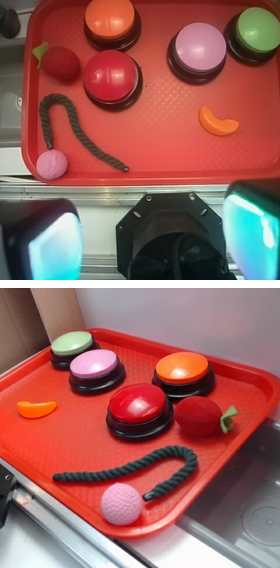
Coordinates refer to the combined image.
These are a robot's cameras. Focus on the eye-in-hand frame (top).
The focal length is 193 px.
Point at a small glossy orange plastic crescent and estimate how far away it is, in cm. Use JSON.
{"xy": [217, 122], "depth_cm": 27.8}
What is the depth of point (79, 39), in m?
0.29
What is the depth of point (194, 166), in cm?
28.9
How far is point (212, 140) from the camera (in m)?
0.29
